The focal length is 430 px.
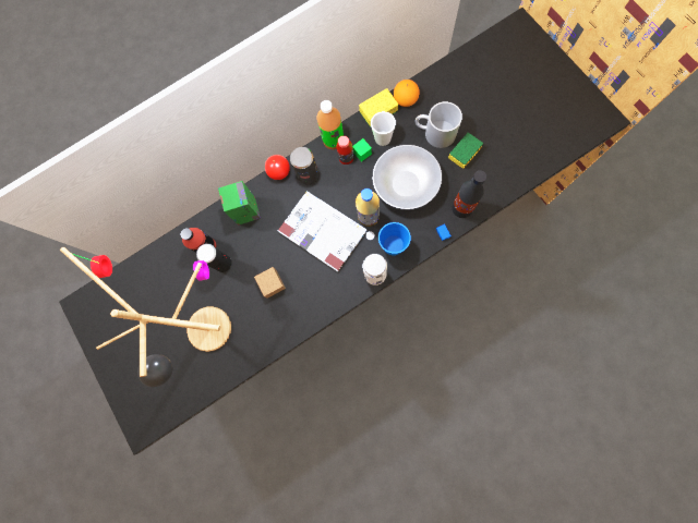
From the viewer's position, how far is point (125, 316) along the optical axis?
82.1cm

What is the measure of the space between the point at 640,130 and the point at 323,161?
1606mm

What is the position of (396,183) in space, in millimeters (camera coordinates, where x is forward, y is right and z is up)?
(1291, 141, 232)

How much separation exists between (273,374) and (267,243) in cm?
81.4

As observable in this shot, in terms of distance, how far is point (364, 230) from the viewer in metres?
1.256

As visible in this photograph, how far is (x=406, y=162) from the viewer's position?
1295mm

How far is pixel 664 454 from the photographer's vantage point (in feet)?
5.605

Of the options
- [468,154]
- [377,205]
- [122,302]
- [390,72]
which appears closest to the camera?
[122,302]

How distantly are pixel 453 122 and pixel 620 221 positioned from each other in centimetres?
110.7

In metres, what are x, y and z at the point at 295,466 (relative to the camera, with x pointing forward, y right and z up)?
(1.796, -0.224, -0.851)

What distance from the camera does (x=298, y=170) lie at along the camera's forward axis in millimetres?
1216

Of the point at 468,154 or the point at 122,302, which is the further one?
the point at 468,154

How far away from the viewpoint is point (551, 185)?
6.016 ft

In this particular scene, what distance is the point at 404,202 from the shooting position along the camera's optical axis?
4.167 ft

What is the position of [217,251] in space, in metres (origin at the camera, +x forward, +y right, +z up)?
(1.168, -0.354, 0.028)

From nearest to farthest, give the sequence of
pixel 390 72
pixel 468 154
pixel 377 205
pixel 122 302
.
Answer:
1. pixel 122 302
2. pixel 377 205
3. pixel 468 154
4. pixel 390 72

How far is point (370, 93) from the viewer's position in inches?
74.06

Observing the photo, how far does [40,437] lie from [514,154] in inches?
87.44

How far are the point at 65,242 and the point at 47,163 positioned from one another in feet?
1.361

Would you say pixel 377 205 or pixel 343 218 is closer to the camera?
pixel 377 205

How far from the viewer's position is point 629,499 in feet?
5.524

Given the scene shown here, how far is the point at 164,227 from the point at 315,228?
2.937 feet
